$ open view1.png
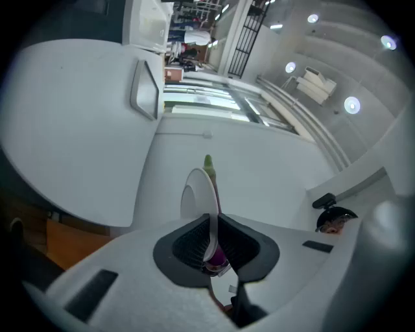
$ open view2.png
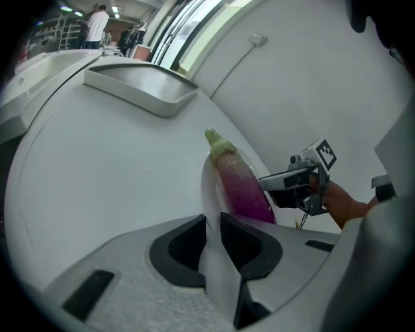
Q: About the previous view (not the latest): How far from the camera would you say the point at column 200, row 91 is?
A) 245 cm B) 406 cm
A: A)
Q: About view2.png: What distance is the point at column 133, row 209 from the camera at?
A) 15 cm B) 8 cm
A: B)
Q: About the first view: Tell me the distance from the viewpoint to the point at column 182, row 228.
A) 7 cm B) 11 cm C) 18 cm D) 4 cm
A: A)
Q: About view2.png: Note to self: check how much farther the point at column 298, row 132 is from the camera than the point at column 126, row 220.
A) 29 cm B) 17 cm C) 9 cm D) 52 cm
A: A)
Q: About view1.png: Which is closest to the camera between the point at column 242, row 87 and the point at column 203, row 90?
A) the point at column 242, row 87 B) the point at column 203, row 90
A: B)
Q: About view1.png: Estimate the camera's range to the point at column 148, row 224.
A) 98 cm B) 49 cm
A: B)
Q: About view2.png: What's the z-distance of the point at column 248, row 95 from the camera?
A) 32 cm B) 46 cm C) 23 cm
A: B)
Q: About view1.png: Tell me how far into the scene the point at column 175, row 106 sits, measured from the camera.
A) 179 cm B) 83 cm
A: A)
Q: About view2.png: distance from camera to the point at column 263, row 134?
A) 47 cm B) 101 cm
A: A)
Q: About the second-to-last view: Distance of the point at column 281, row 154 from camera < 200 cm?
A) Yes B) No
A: A)
